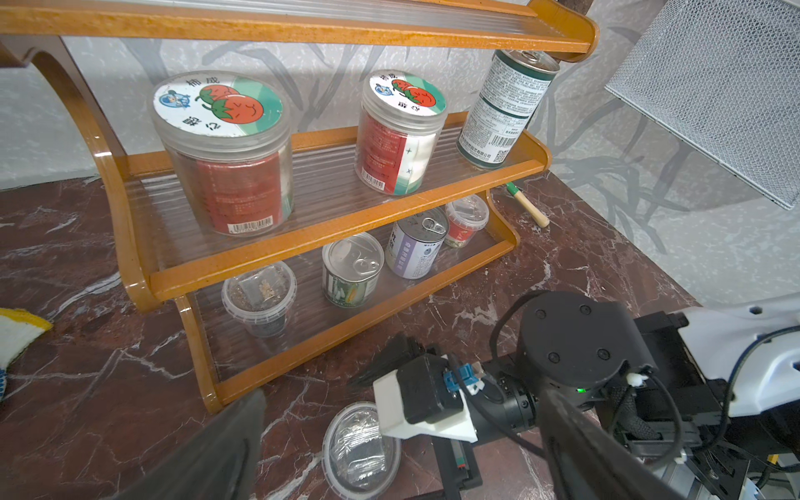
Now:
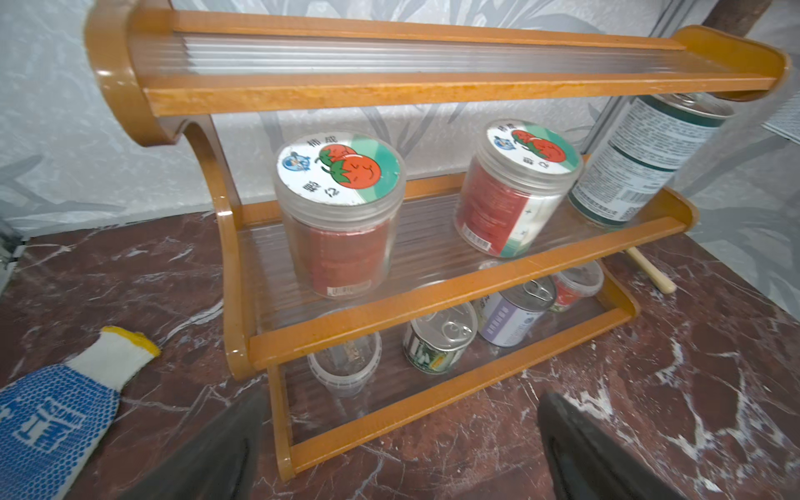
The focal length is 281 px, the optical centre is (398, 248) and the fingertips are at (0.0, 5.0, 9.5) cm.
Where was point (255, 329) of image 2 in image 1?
[156, 266]
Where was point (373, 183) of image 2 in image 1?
[255, 119]
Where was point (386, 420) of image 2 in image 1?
[308, 349]
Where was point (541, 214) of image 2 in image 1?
[420, 153]
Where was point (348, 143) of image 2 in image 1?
[231, 84]
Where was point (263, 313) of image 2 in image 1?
[165, 254]
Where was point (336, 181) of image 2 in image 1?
[218, 117]
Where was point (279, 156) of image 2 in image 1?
[156, 94]
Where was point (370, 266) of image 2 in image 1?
[268, 201]
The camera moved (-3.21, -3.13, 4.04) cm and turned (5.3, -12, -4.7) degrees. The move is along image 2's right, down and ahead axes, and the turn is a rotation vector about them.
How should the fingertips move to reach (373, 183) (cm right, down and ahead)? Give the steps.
Match in image 1: (255, 119)
Lens distortion: small
With the camera's turn undone = (255, 119) rotated by (-5.3, 12, 4.7) degrees = (335, 150)
Shift in x = 335 - 373 = -38 px
Pixels from centre = 335 - 398 = -63 px
Depth = (focal length * move right - pixels from centre * move ahead) / shift = (281 * (-3.21) - (-63) * 4.04) / (-38) = (-902.01 - (-254.52)) / (-38) = -647.49 / (-38) = 17.0 cm
Right of the camera ≈ -1.5 cm
Down from the camera ≈ -3.7 cm
From the fingertips = (right, down, depth) - fingertips = (-1.5, -3.7, 17.0) - (0.0, 5.0, 9.5) = (-1.5, -8.7, 7.5) cm
Between the fingers? no
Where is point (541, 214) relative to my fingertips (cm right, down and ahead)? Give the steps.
Match in image 1: (420, 153)
Lens distortion: small
With the camera's turn undone = (420, 153) rotated by (-5.3, 12, 4.7) degrees = (487, 182)
Shift in x = 487 - 541 = -54 px
Pixels from centre = 487 - 398 = 89 px
Depth = (focal length * move right - pixels from centre * move ahead) / shift = (281 * (-3.21) - 89 * 4.04) / (-54) = (-902.01 - 359.56) / (-54) = -1261.57 / (-54) = 23.4 cm
Right of the camera = (x - centre x) * depth / focal length = (541 - 398) * 23.4 / 281 = 11.9 cm
Down from the camera = (y - centre y) * depth / focal length = (214 - 248) * 23.4 / 281 = -2.8 cm
From the fingertips = (right, down, depth) - fingertips = (11.9, -2.8, 23.4) - (0.0, 5.0, 9.5) = (11.9, -7.8, 13.9) cm
Between the fingers? no
